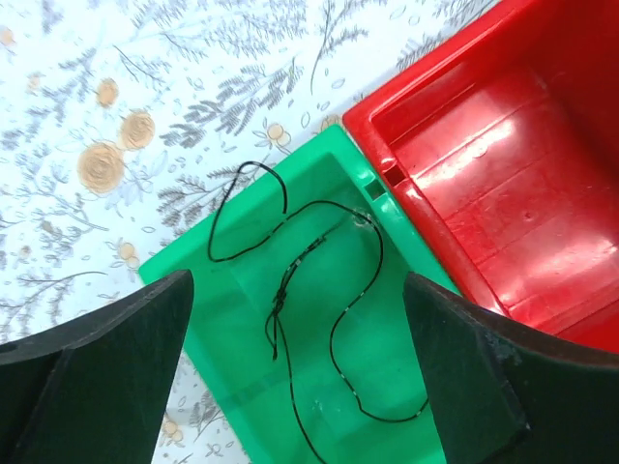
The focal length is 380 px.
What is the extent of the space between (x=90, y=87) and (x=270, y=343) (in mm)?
231

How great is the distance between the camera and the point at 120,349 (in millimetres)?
91

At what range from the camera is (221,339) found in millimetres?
194

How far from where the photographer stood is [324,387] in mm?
241

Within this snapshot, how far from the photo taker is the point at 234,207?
0.175 metres

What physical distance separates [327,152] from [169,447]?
9.44 inches

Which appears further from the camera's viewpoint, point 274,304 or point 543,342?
point 274,304

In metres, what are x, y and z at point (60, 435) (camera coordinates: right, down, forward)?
(-0.045, 0.037, 0.070)

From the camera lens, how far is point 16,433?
0.062m

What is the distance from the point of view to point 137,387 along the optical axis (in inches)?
3.97

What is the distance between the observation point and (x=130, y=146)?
0.275 metres

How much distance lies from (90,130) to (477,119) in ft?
0.883

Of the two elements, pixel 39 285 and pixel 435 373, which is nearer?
pixel 435 373

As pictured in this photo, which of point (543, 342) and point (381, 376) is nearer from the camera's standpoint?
point (543, 342)

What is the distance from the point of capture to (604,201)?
20.9cm

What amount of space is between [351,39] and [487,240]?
0.495 ft

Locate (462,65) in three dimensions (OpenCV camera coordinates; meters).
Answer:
(0.069, -0.073, 0.161)
